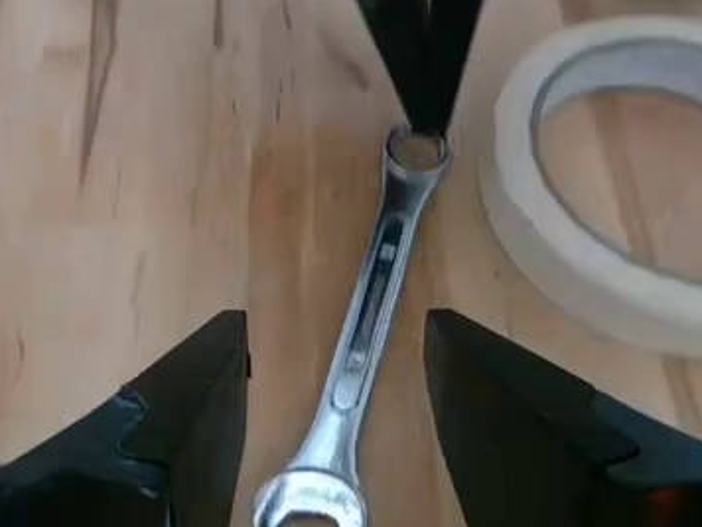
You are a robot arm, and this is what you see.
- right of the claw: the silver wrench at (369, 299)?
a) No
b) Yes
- b) Yes
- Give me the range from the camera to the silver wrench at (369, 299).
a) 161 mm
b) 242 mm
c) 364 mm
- a) 161 mm
